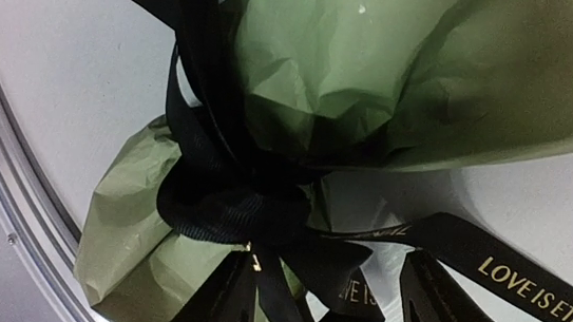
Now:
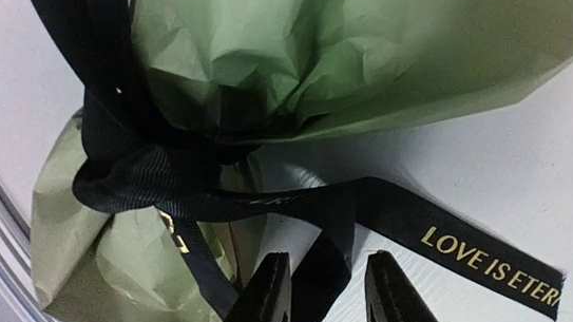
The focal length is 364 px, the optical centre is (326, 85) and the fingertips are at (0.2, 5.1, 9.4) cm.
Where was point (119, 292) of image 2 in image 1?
[169, 294]
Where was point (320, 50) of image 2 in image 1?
[410, 86]
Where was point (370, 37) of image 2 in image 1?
[460, 81]
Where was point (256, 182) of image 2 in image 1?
[326, 198]
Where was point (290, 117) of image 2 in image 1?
[374, 146]
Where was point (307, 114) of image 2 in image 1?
[393, 146]
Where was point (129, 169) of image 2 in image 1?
[223, 208]
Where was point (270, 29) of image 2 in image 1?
[385, 73]
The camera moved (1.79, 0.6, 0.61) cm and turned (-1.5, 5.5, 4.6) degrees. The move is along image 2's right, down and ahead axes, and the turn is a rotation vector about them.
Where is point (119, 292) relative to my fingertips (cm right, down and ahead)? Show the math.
Same point in image 1: (169, 294)
Lens distortion: too large to triangulate
Depth by eye ~ 14.2 cm
Right of the camera ~ -10.4 cm
Down from the camera ~ 10.4 cm
From the fingertips = (right, down, depth) - fingertips = (-10.4, 10.4, 14.2) - (0.2, 5.1, 9.4) = (-10.6, 5.3, 4.8) cm
Between the fingers? no
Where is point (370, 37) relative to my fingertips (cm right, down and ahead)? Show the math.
Same point in image 1: (460, 81)
Lens distortion: too large to triangulate
Depth by eye ~ 10.4 cm
Right of the camera = (x - centre x) * depth / focal length = (370 - 326) * 10.4 / 364 = 1.3 cm
Down from the camera = (y - centre y) * depth / focal length = (37 - 85) * 10.4 / 364 = -1.4 cm
From the fingertips = (right, down, depth) - fingertips = (1.3, -1.4, 10.4) - (0.2, 5.1, 9.4) = (1.1, -6.5, 1.0) cm
Between the fingers? no
